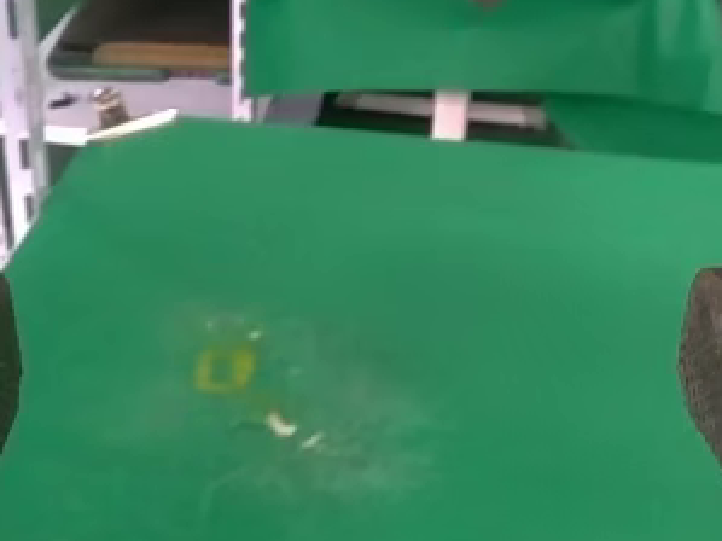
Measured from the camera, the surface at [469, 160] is 86 cm away.
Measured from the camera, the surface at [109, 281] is 69 cm away.
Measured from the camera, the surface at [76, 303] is 67 cm away.
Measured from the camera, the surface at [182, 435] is 59 cm away.
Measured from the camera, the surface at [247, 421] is 60 cm away.
